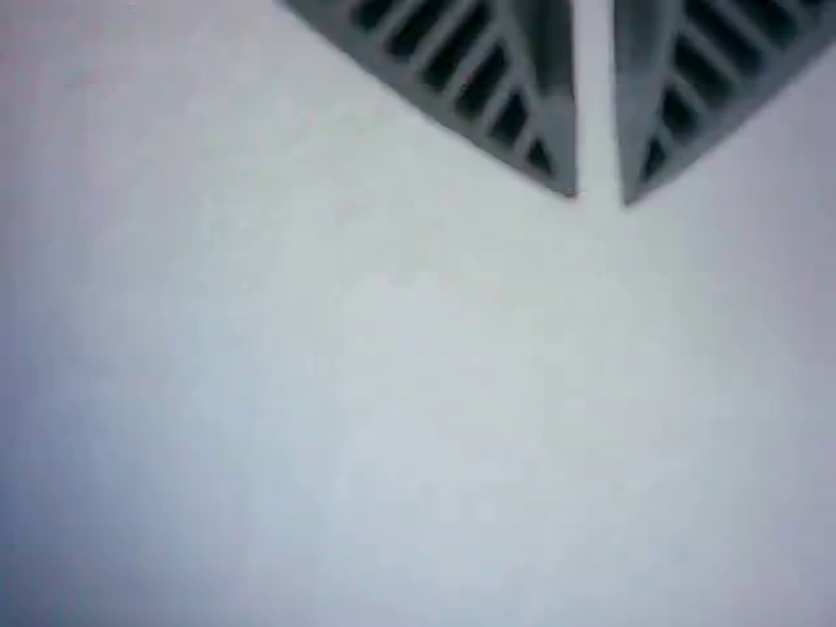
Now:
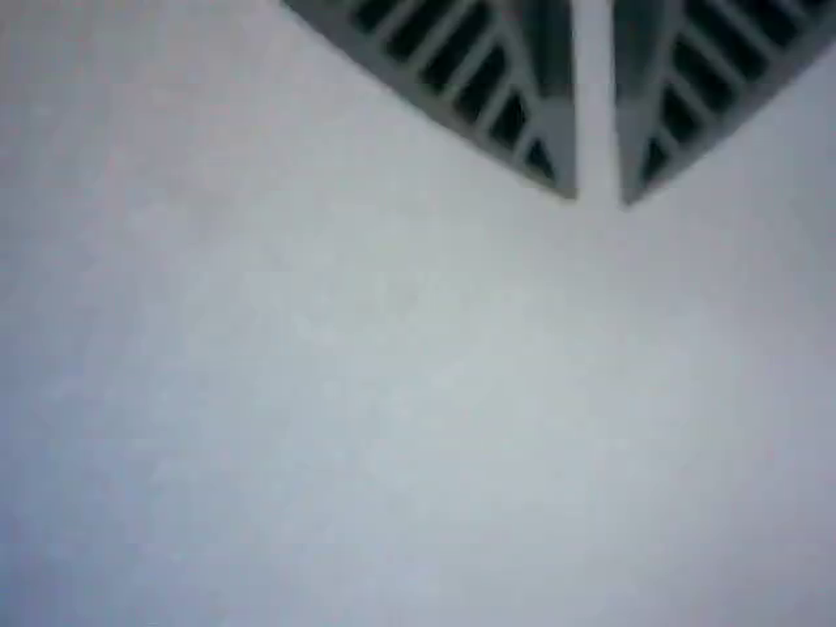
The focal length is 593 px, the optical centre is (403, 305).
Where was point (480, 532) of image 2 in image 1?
[412, 577]
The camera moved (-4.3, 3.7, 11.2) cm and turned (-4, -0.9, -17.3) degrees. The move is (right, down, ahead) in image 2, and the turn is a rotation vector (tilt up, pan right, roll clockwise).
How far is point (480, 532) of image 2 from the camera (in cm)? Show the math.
Same point in image 1: (412, 577)
Lens distortion: small
With the camera's turn undone = (412, 577) rotated by (4, 0.9, 17.3) degrees = (348, 521)
Disparity in x = 348 - 480 = -132 px
Pixels from centre = 348 - 403 = -55 px
Depth = (focal length · move right - pixels from centre · move ahead) / disparity = (593 · (-4.3) - (-55) · 11.2) / (-132) = (-2549.9 - (-616)) / (-132) = -1933.9 / (-132) = 14.7 cm
